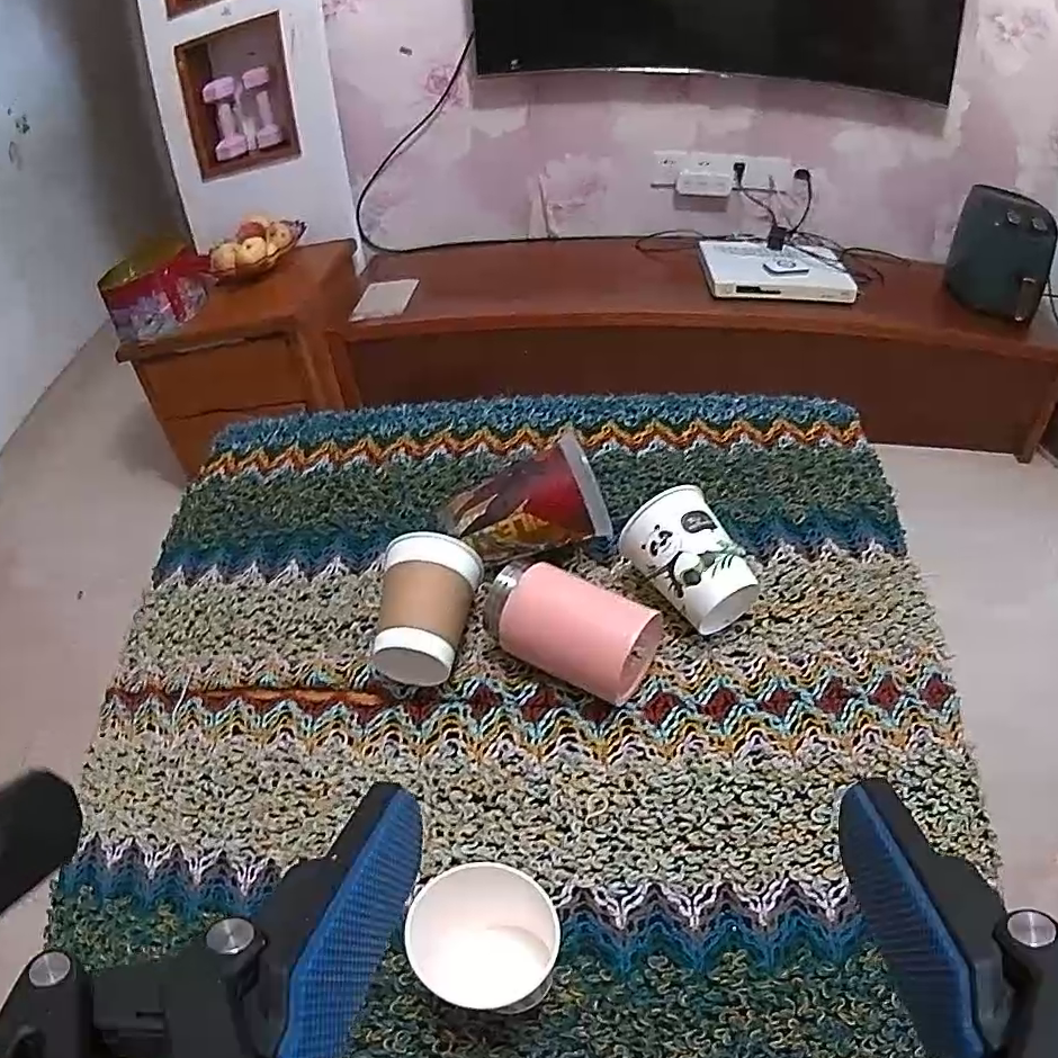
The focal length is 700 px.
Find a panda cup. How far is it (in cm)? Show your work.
Location: (675, 540)
Opposite edges: (657, 588), (727, 531)
Span in the image = √((727 − 657)² + (588 − 531)²) = 90 px
True span ≈ 6.0 cm
Distance from the camera = focal length × true span / span in the image = 700 × 6.0 / 90 = 46.7 cm
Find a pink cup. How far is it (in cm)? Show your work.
Location: (556, 621)
Opposite edges: (547, 672), (590, 583)
Span in the image = √((590 − 547)² + (672 − 583)²) = 99 px
True span ≈ 6.1 cm
Distance from the camera = focal length × true span / span in the image = 700 × 6.1 / 99 = 43.1 cm
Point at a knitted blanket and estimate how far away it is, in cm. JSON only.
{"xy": [719, 1054], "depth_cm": 31.8}
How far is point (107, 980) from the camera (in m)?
0.060
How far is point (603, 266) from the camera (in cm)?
144.7
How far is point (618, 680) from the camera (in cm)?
41.0
